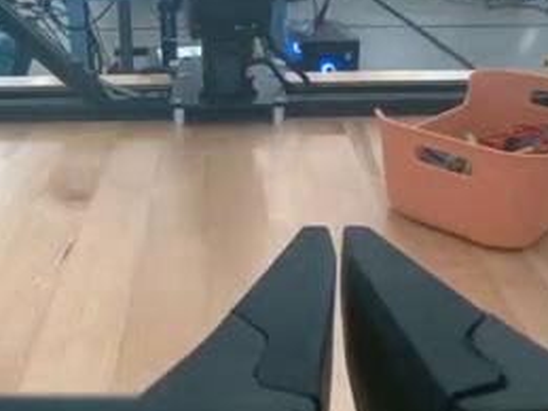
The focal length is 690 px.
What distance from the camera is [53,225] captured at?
52.3 cm

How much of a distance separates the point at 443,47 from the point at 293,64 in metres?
3.269

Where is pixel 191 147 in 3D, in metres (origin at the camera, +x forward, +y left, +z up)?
(0.678, 0.082, 0.058)

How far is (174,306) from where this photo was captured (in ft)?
1.403

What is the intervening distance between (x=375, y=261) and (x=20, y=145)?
2.123 feet

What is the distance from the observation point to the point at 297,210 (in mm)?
551

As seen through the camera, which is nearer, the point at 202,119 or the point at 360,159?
the point at 360,159

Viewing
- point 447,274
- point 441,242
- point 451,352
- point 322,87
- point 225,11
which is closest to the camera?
point 451,352

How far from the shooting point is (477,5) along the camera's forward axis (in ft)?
14.397

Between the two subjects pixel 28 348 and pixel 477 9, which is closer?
pixel 28 348

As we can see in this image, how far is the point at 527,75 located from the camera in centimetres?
61.3

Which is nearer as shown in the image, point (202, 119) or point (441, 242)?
point (441, 242)

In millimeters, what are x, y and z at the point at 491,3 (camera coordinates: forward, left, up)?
(4388, -1411, 1311)

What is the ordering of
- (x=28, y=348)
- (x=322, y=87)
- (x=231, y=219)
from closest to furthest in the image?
(x=28, y=348) < (x=231, y=219) < (x=322, y=87)

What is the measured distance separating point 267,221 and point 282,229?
0.019 m

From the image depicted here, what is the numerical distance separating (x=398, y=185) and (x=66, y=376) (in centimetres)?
27.3

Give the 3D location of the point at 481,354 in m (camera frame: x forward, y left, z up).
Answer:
(0.069, -0.020, -0.015)

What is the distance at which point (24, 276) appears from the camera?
17.96 inches

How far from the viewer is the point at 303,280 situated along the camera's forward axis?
8.7cm

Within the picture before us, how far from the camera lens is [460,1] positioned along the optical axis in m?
4.389

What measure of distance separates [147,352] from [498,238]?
0.844 ft

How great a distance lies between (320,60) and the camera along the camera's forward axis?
2822mm

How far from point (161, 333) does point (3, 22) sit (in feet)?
1.451
